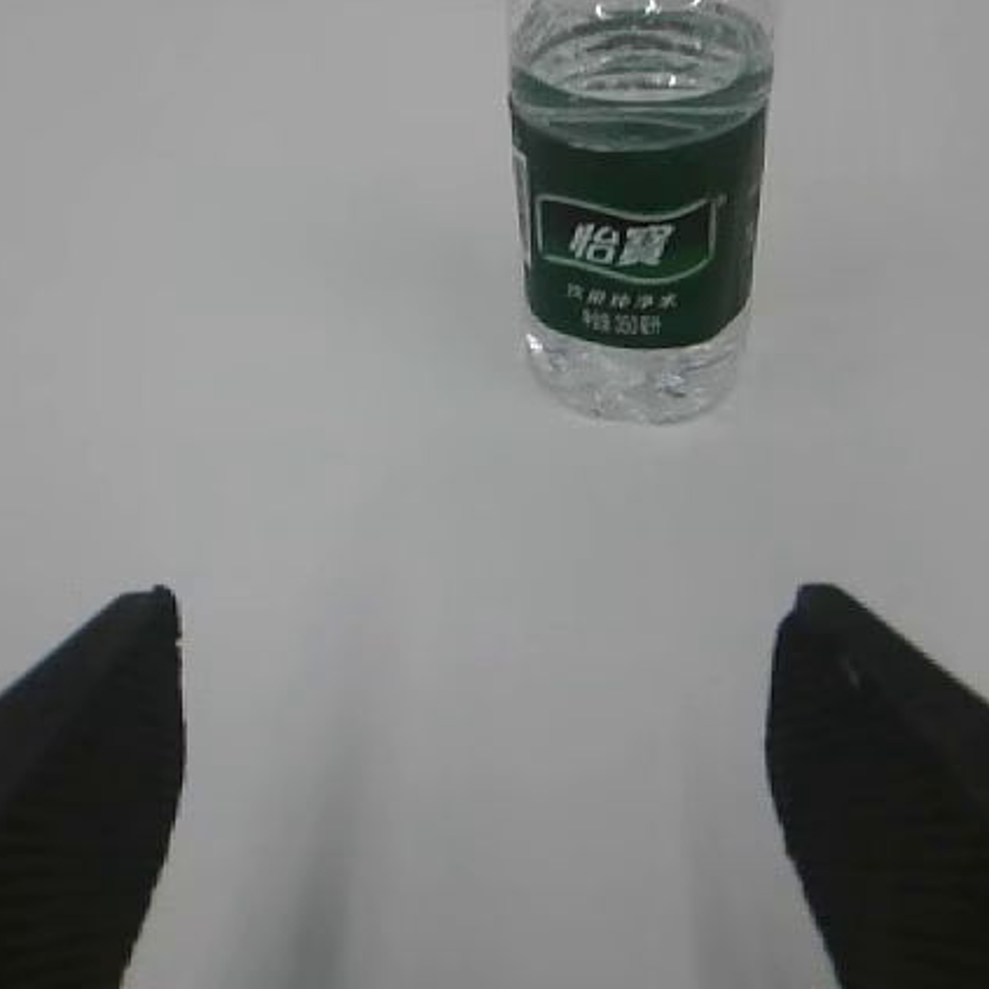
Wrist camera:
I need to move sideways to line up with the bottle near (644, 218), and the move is 4.2 cm to the right.
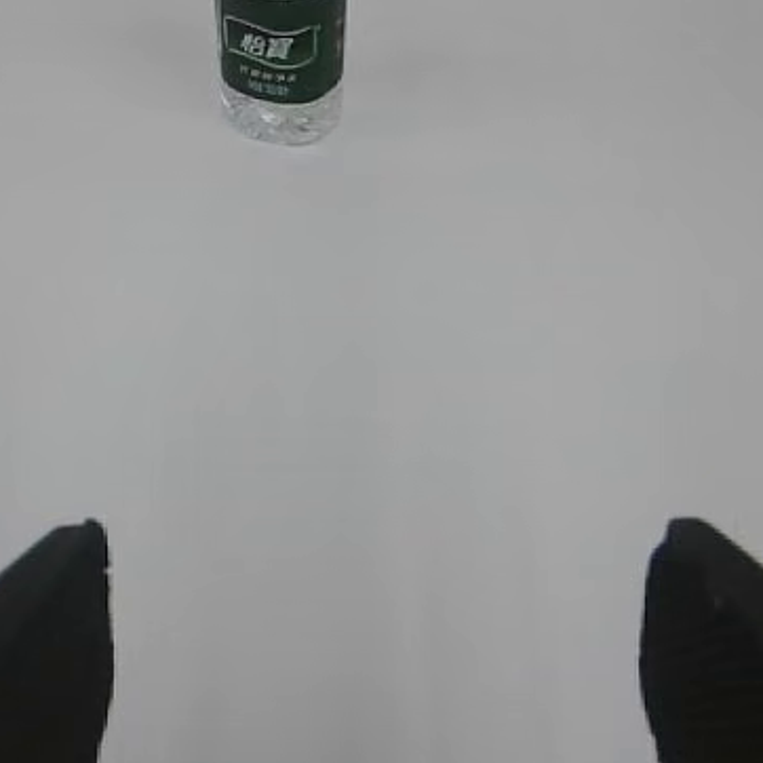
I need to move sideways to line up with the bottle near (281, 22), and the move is 3.2 cm to the left.
